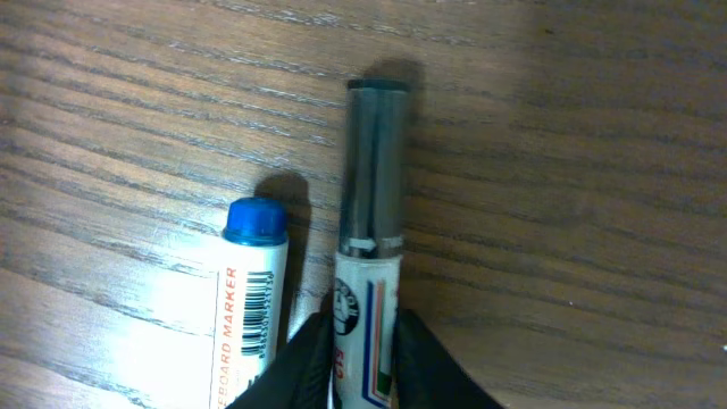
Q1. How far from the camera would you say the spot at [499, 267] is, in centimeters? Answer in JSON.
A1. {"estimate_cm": 9.4}

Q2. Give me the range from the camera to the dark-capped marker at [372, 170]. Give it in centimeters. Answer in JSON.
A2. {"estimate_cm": 8.0}

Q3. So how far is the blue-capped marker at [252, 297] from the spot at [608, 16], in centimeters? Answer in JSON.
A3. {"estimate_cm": 10.4}

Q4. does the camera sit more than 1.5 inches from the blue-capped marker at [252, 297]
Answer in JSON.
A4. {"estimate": true}

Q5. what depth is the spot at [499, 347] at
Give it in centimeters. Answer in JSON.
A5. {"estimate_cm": 9.7}

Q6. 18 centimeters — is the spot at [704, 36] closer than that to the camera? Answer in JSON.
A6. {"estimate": true}

